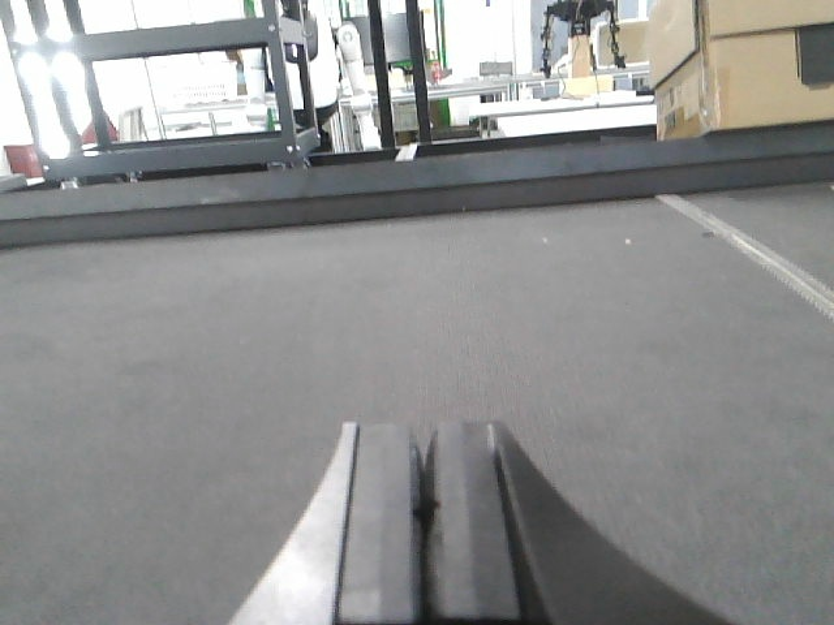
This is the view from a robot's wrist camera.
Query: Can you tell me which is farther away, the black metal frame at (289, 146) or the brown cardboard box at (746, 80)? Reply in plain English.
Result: Between the black metal frame at (289, 146) and the brown cardboard box at (746, 80), the more distant from the lens is the black metal frame.
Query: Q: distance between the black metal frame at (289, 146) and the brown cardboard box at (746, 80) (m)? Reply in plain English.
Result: Taking depth into account, the black metal frame at (289, 146) and the brown cardboard box at (746, 80) are 1.069 metres apart.
